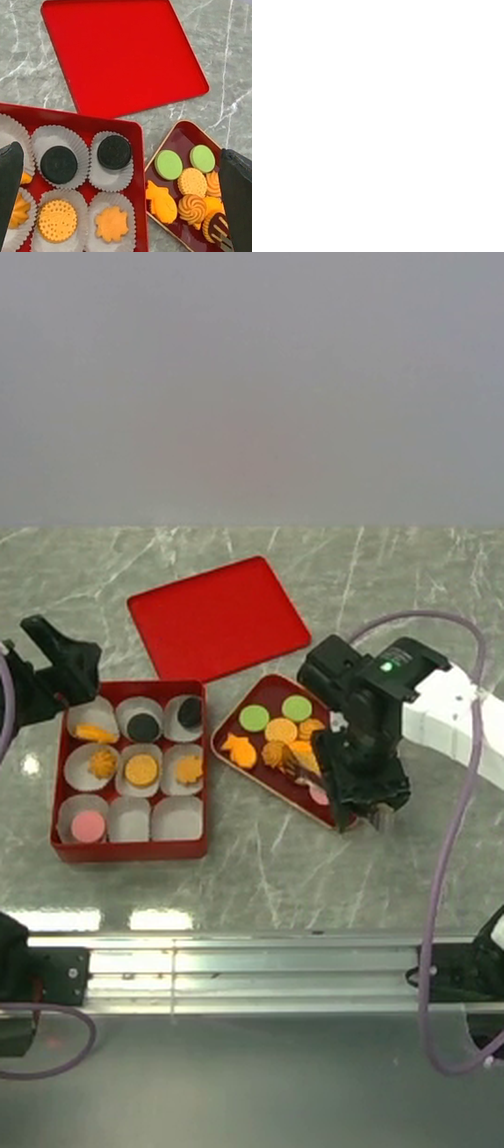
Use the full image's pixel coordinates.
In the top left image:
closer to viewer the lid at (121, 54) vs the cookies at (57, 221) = The cookies.
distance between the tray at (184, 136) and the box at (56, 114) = 222 mm.
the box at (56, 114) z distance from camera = 407 mm.
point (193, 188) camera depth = 503 mm.
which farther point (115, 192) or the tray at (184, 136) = The tray at (184, 136).
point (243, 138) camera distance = 604 mm.
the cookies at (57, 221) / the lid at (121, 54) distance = 275 mm.
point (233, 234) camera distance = 127 mm.
